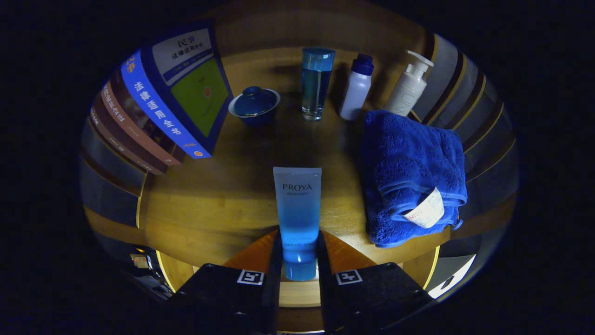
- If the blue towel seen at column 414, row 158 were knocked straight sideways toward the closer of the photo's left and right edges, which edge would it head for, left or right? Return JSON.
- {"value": "right"}
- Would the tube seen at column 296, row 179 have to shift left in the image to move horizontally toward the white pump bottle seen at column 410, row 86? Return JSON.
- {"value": "no"}
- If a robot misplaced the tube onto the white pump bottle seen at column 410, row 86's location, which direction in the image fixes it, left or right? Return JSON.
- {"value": "left"}
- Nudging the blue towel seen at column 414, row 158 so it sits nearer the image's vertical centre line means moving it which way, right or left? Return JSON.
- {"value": "left"}
